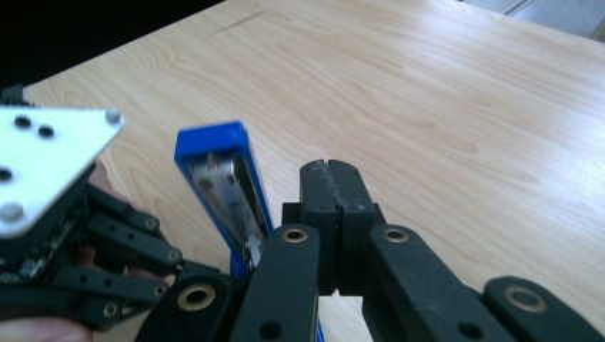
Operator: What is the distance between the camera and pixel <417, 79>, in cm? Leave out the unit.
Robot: 33.1
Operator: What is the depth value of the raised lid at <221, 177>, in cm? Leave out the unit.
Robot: 10.9
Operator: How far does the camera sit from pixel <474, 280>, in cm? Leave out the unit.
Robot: 19.9
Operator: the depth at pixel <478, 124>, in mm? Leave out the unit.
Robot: 285
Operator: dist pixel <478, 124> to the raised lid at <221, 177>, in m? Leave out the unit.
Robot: 0.264
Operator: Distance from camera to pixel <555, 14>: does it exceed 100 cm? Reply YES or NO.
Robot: YES
